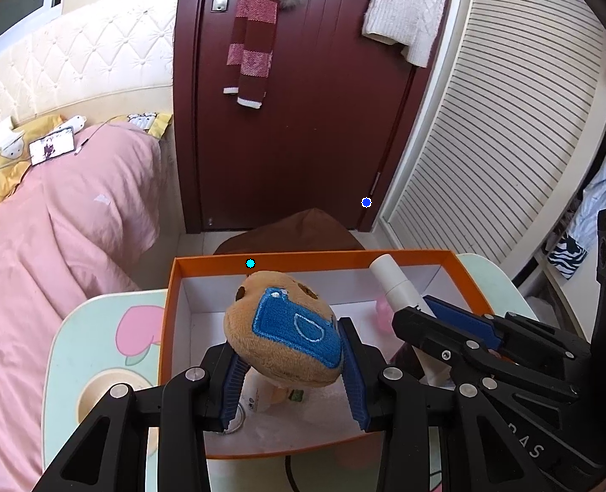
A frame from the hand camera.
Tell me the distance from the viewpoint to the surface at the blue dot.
Approximately 41.6 inches.
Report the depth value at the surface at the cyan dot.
Approximately 6.9 inches.
